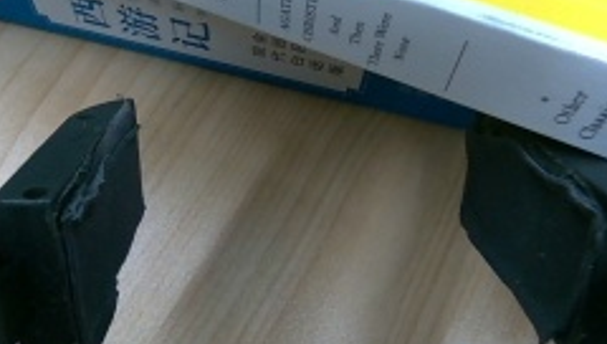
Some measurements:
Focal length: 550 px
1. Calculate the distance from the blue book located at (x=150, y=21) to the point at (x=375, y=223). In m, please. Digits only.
0.072
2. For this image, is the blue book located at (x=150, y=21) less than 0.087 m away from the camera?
No
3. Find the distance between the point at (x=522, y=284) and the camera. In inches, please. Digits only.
3.5
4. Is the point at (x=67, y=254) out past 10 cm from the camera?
No
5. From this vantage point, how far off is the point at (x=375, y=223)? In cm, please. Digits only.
12.7
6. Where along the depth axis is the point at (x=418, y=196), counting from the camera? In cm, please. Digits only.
13.1
